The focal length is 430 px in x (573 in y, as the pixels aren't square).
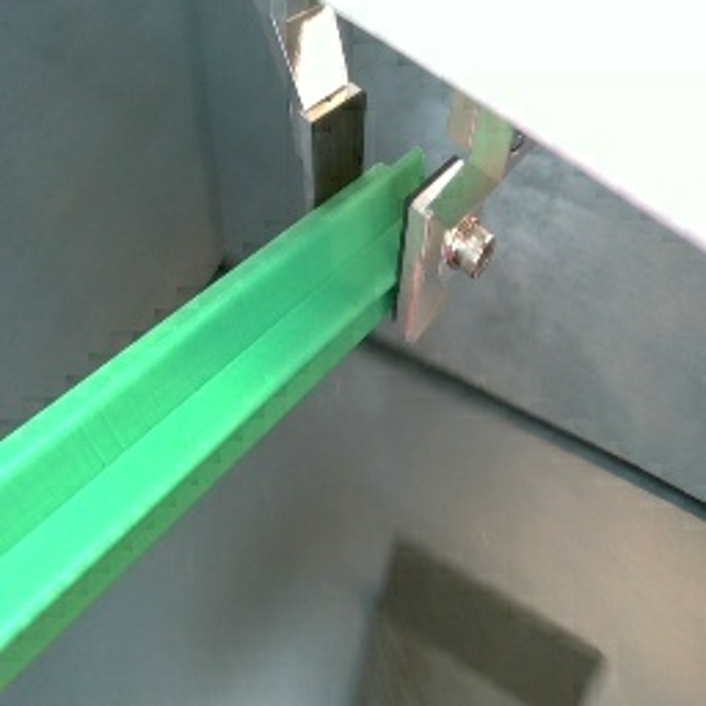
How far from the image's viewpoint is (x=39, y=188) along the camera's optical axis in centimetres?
28.1

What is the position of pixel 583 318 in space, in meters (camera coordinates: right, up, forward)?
(0.176, 0.021, 0.316)

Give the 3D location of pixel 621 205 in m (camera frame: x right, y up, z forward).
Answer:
(0.198, 0.081, 0.305)

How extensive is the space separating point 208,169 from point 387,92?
0.161 metres

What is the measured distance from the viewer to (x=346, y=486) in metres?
0.303

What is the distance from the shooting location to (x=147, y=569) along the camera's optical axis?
0.270m

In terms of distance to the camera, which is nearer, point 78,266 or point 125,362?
point 125,362

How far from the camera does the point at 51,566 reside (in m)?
0.096

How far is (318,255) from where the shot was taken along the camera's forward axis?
0.132m

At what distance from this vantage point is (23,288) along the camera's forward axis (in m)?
0.271

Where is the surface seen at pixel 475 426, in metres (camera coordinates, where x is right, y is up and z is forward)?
(0.101, -0.040, 0.332)

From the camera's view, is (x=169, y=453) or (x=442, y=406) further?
(x=442, y=406)

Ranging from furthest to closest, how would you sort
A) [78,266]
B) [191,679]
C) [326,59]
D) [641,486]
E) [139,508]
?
[641,486] > [78,266] > [191,679] > [326,59] > [139,508]

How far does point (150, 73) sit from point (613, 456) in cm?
42.5

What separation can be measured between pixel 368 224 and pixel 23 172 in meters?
0.259

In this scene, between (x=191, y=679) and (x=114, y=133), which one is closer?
(x=191, y=679)

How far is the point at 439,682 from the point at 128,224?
315mm

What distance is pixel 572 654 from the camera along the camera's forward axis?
233mm

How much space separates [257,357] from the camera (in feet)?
0.401

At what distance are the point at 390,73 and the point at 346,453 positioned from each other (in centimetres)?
22.2

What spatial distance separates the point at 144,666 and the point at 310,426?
151 millimetres

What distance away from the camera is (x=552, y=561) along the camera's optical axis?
0.288m

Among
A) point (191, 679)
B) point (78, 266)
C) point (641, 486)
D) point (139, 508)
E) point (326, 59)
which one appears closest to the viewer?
point (139, 508)
